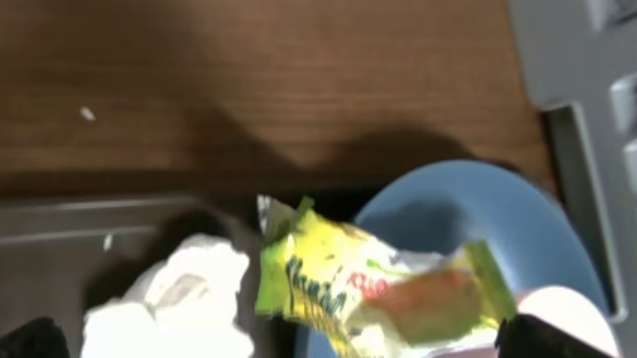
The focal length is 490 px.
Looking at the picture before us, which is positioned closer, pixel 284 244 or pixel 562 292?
pixel 284 244

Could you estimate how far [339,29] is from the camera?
0.301 m

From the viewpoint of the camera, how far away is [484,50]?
362 mm

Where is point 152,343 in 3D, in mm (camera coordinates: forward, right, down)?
(192, -67, 67)

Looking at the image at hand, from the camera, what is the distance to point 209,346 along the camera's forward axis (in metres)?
0.203

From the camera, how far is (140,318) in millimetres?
188

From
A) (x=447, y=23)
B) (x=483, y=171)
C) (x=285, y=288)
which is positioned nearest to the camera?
(x=285, y=288)

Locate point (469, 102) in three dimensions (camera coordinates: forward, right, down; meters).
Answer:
(0.345, 0.104, -0.053)

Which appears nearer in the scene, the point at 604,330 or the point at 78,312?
the point at 78,312

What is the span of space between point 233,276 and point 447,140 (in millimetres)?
183

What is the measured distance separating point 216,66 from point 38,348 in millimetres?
196

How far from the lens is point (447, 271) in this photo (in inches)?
8.93

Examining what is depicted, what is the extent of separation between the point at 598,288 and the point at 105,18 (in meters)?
0.308

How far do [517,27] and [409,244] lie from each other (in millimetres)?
202

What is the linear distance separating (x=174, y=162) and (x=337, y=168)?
0.309ft

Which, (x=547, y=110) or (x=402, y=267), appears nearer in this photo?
(x=402, y=267)

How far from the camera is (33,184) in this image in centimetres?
20.4

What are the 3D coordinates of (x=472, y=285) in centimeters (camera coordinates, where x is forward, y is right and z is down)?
(21.6, 6.6, 4.6)

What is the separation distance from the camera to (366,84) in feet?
0.995

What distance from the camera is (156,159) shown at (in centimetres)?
23.2

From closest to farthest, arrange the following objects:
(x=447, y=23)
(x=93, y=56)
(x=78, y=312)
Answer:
(x=78, y=312)
(x=93, y=56)
(x=447, y=23)

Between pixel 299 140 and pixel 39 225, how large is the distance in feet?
0.452

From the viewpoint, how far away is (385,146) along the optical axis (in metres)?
0.303
